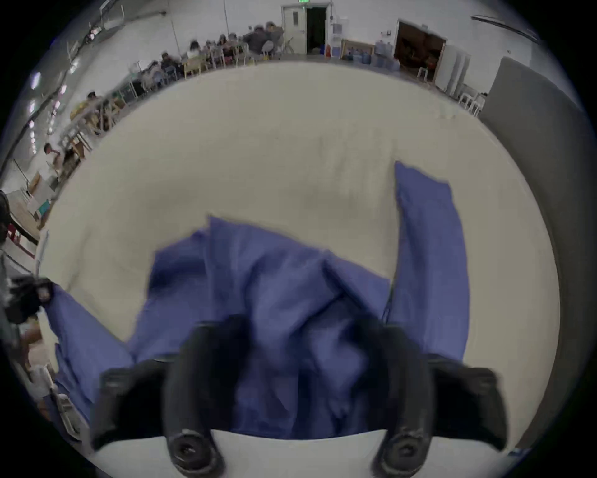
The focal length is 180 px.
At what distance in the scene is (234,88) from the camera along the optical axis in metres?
0.332

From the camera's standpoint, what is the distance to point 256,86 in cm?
32.9
